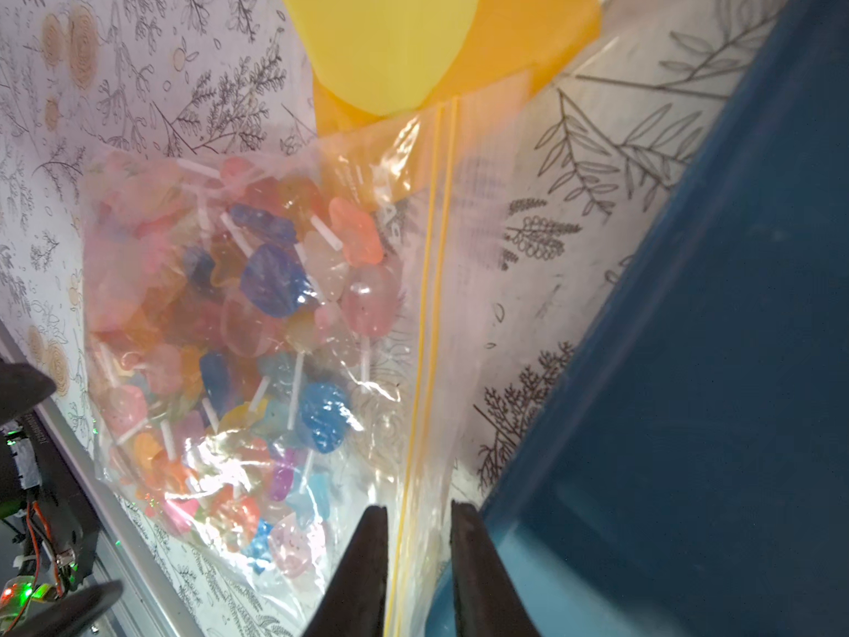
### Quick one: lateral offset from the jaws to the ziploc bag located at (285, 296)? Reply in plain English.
1.8 inches left to line up with the ziploc bag located at (285, 296).

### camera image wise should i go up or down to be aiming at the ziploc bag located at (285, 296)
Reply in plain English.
Up from the camera's view.

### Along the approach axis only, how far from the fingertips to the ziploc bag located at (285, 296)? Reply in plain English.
Around 2.2 inches to go.

